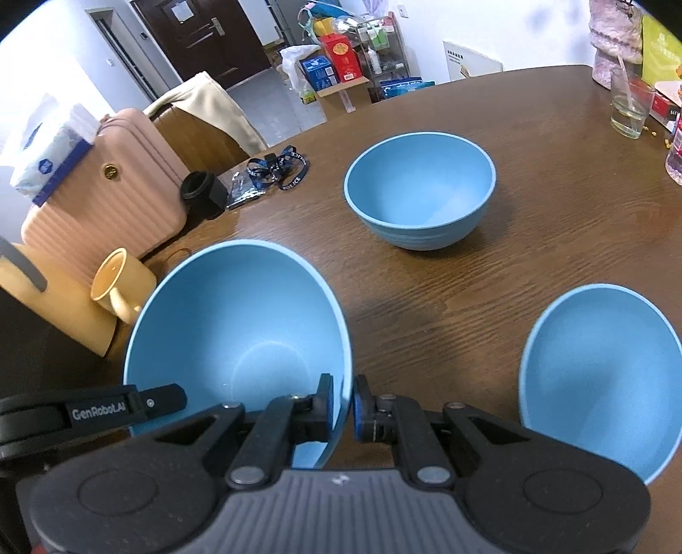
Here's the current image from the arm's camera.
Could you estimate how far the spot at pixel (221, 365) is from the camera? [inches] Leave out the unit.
7.9

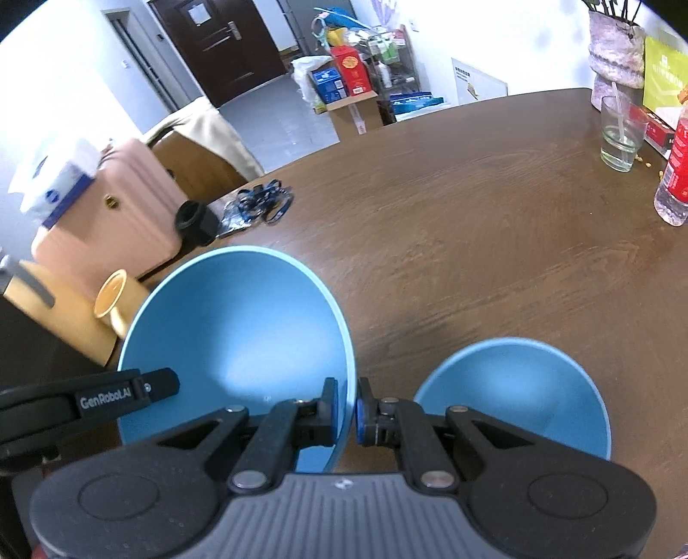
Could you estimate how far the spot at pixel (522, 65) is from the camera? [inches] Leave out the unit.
27.6

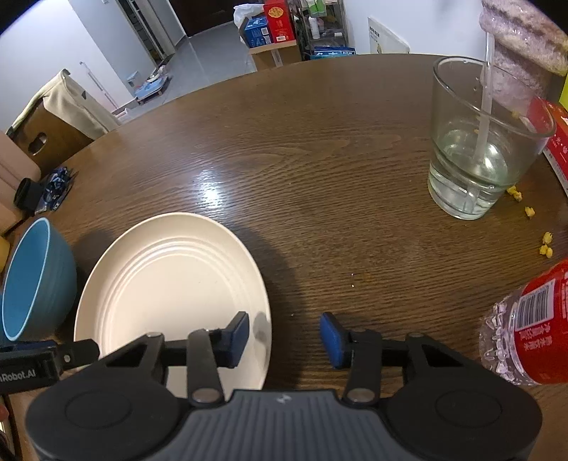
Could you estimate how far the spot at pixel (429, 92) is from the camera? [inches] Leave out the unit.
9.8

